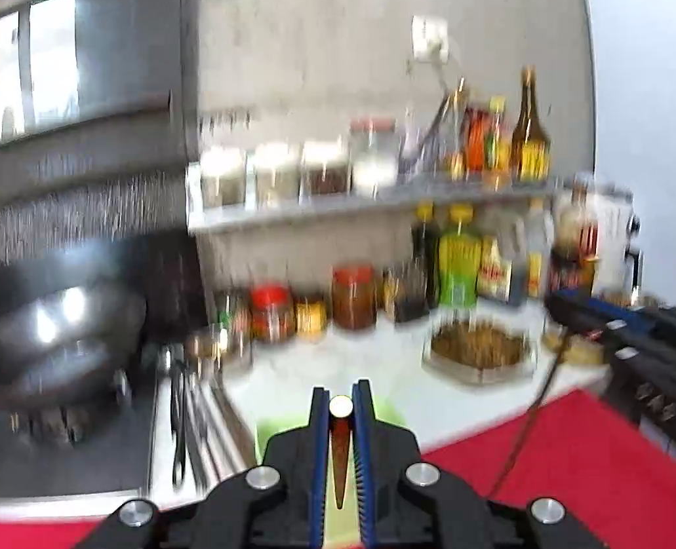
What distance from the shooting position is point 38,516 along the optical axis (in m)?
0.348

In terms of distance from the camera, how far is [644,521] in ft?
1.019

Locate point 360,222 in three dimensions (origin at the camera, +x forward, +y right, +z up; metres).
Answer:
(0.850, 0.048, 0.110)

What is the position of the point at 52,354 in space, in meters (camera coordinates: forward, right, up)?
(0.610, -0.535, -0.140)

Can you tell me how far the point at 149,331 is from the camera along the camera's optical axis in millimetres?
769

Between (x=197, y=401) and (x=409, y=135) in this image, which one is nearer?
(x=197, y=401)

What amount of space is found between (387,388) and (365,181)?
36.3 cm

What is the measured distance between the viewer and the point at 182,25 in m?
0.564

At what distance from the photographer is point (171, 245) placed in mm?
737

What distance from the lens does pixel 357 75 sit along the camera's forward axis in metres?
0.749

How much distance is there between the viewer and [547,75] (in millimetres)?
877

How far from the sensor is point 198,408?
603mm

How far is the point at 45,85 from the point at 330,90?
545 millimetres

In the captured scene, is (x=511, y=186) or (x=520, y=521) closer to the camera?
(x=520, y=521)

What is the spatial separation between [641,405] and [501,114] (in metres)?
0.806

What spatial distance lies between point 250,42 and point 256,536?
79.5cm

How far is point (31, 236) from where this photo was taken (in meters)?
0.631

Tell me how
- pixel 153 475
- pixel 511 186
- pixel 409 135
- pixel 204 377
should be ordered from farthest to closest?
pixel 511 186
pixel 409 135
pixel 204 377
pixel 153 475

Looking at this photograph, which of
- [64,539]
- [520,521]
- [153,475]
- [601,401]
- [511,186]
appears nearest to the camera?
[520,521]

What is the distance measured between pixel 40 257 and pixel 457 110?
2.929 ft

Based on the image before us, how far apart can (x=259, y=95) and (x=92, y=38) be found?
13.42 inches

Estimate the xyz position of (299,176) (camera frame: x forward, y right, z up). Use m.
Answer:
(0.696, -0.066, 0.173)
